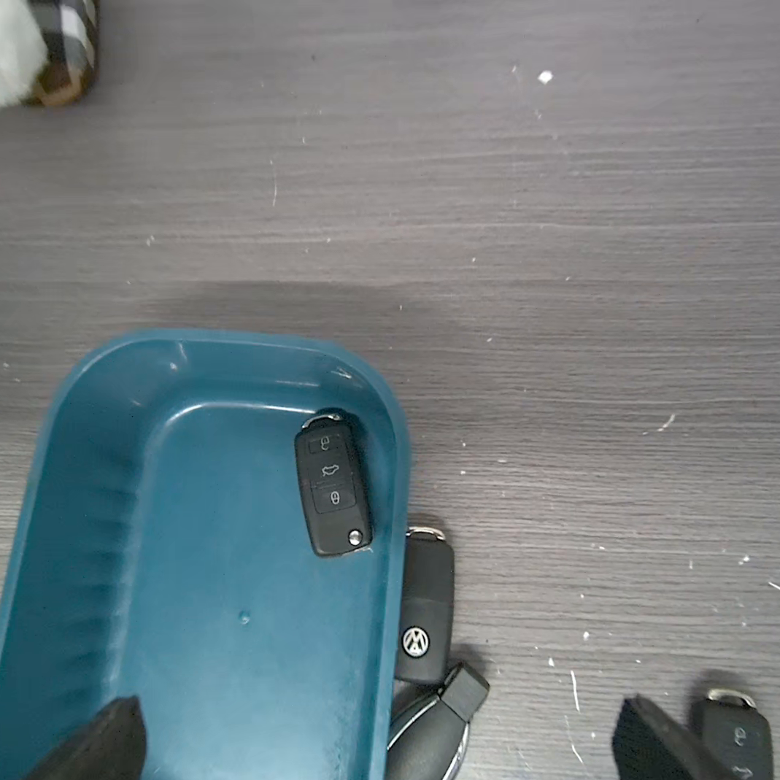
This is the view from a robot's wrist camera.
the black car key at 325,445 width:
3.2 cm
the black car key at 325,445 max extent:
6.7 cm
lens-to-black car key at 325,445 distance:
25.1 cm
